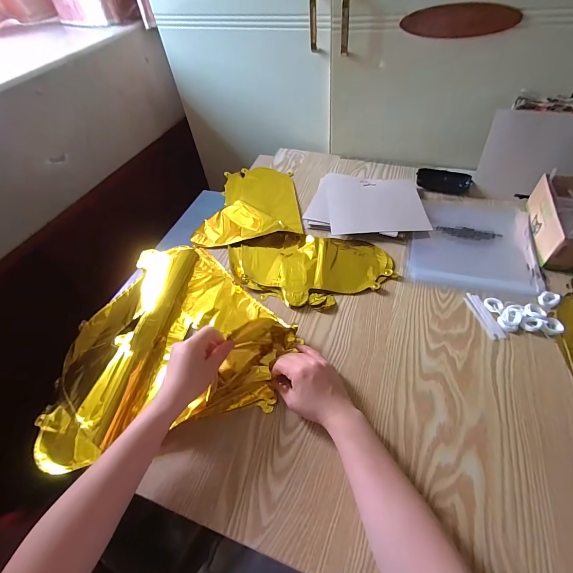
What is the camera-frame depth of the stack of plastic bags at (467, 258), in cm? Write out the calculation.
Edges: (406, 265), (545, 285)
Real size across the view: about 26.3 cm
Size in pixels = sqrt((545 - 406)^2 + (285 - 265)^2) = 140 px
Focal length: about 320 px
Depth = focal length * real size / size in pixels = 320 * 26.3 / 140 = 60.1 cm
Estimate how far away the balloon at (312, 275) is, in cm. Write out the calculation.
Edges: (229, 266), (397, 274)
Real size across the view: about 30.6 cm
Size in pixels = sqrt((397 - 229)^2 + (274 - 266)^2) = 168 px
Depth = focal length * real size / size in pixels = 320 * 30.6 / 168 = 58.3 cm
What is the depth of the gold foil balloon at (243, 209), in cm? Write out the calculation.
Edges: (190, 239), (302, 222)
Real size across the view: about 25.1 cm
Size in pixels = sqrt((302 - 190)^2 + (239 - 222)^2) = 113 px
Depth = focal length * real size / size in pixels = 320 * 25.1 / 113 = 71.1 cm
